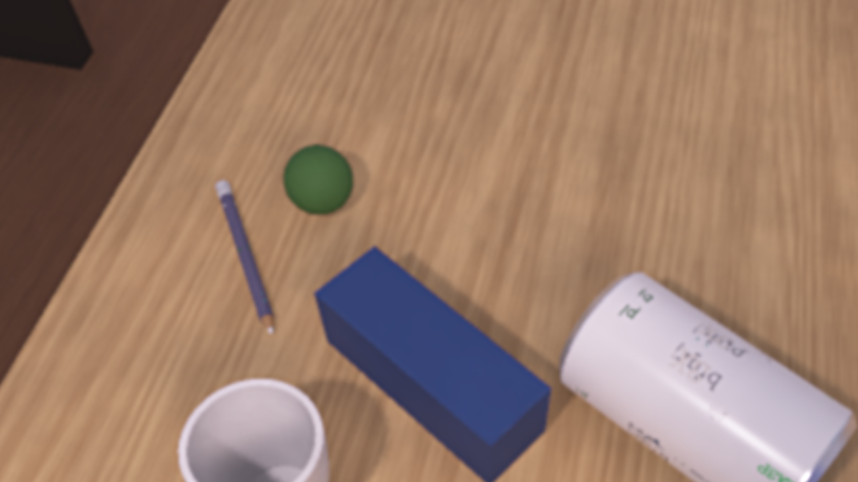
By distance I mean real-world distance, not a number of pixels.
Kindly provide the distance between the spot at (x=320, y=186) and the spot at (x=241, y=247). 5.6 cm
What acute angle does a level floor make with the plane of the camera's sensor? 38 deg
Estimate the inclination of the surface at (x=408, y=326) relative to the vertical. 90 deg
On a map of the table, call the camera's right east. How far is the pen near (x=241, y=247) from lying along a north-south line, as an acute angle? 17 deg
